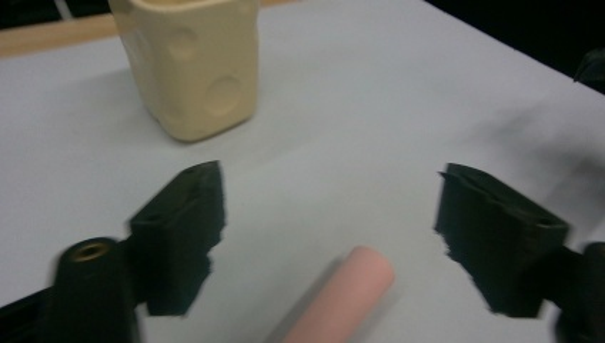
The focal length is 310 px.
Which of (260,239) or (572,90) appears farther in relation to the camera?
(572,90)

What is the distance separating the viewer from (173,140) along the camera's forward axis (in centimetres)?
25.5

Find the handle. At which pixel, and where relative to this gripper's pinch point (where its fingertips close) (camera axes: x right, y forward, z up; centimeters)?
(341, 300), offset (1.1, 5.0, -6.1)

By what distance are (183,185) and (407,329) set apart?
0.168 metres

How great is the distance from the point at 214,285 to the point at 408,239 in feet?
0.448

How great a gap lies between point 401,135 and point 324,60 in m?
0.134

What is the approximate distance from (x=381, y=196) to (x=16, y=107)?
12.19 inches

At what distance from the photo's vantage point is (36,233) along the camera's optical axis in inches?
7.58

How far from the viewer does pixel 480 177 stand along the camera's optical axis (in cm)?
8.4

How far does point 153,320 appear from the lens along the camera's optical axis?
17.1cm

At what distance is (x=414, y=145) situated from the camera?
11.34 inches

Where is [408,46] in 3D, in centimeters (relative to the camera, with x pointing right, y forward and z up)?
(14.0, 40.6, 16.5)

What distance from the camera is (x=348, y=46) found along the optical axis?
387mm

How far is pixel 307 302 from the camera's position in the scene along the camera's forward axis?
0.616ft

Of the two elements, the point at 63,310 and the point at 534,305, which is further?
the point at 534,305

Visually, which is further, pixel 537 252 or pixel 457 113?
pixel 457 113

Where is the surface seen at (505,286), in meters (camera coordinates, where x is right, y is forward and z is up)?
(0.047, 0.070, -0.026)

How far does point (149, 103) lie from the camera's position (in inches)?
9.86
